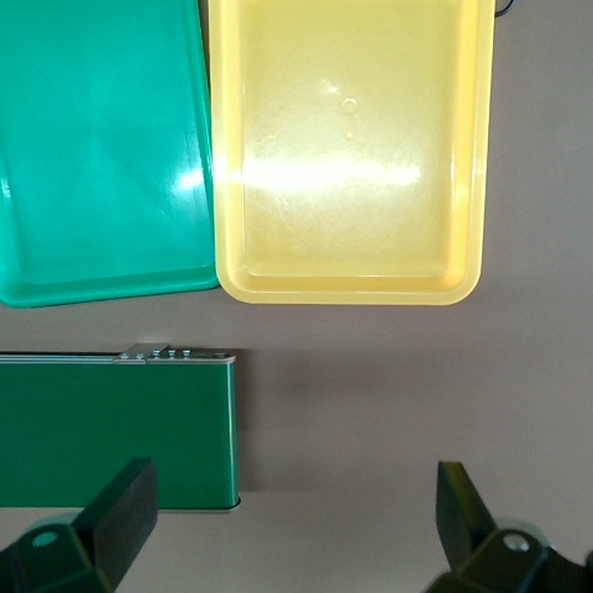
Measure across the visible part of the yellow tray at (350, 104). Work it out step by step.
Physical size: about 26.4 cm
Edge pixels: (214, 151), (486, 151)
Apparent size = 486 - 214 = 272 px
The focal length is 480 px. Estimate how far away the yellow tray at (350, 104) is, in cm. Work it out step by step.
Distance from the camera = focal length * physical size / apparent size = 480 * 26.4 / 272 = 46.6 cm
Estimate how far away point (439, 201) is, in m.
0.493
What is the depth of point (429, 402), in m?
0.530
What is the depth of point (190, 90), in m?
0.475
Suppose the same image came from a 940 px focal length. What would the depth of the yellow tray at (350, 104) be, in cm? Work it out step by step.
Distance from the camera = focal length * physical size / apparent size = 940 * 26.4 / 272 = 91.2 cm
